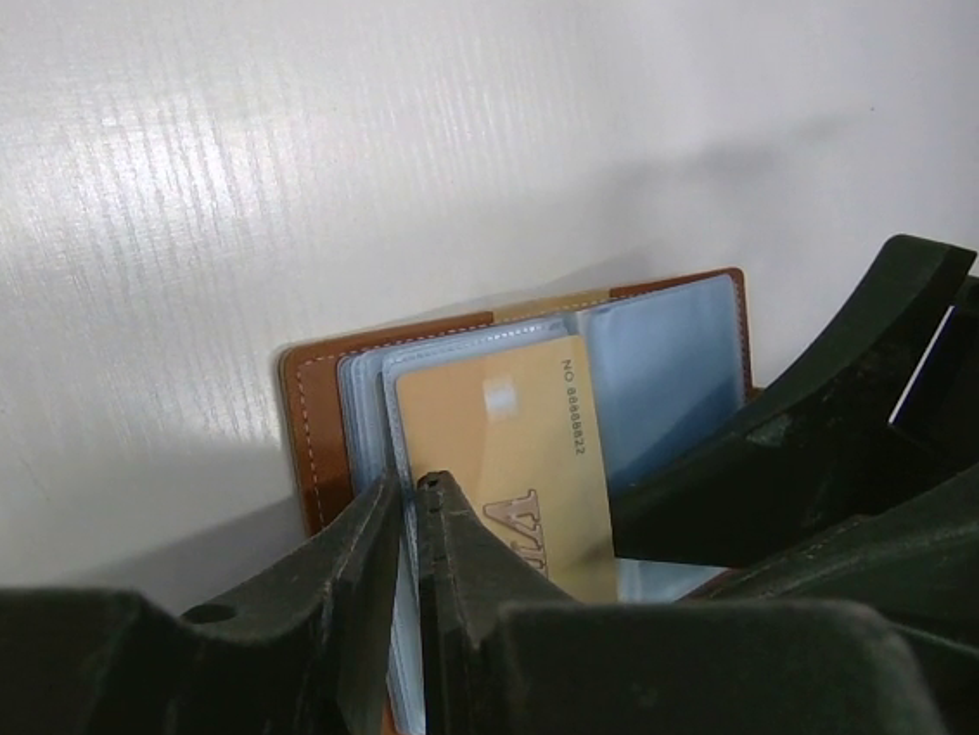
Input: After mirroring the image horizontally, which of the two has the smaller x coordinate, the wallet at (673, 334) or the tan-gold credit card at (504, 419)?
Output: the wallet
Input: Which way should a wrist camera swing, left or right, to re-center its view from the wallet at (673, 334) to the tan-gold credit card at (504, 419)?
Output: left
